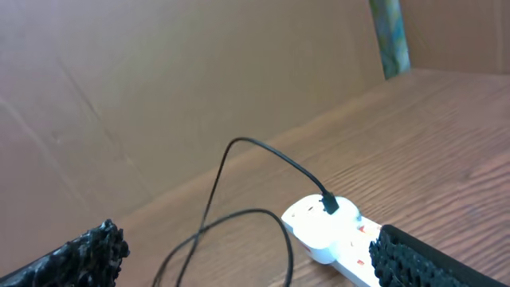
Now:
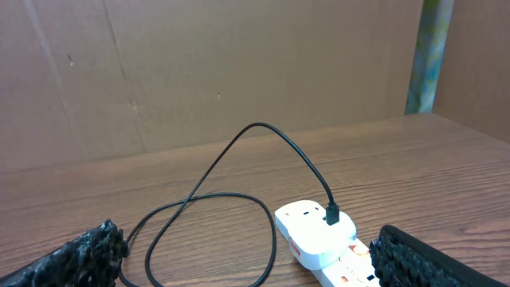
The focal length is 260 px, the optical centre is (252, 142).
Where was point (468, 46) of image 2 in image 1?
out of view
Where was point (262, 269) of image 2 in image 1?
[283, 277]
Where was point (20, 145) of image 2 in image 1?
[36, 230]
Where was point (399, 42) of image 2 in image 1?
[354, 15]
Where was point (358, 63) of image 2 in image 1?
[323, 47]
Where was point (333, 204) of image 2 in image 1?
[326, 193]
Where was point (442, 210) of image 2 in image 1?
[443, 161]
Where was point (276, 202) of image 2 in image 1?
[283, 207]
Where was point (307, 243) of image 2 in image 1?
[314, 239]
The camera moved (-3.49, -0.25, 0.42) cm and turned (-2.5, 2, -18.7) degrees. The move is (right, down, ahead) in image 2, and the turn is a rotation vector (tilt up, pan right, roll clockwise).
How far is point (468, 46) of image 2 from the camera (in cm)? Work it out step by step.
Same point in image 1: out of view, so can't triangulate
Estimated depth ~ 54.6 cm
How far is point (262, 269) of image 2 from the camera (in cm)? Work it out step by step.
Same point in image 1: (283, 277)
Lens distortion: small
Without the rotation = (283, 277) rotated by (2.5, -2, 18.7) degrees = (231, 264)
Parallax in x = 231 - 262 = -31 px
Pixels from centre = 231 - 252 = -21 px
Depth = (focal length * move right - pixels from centre * move ahead) / parallax = (260 * (-3.49) - (-21) * 0.42) / (-31) = (-907.4 - (-8.82)) / (-31) = -898.58 / (-31) = 29.0 cm
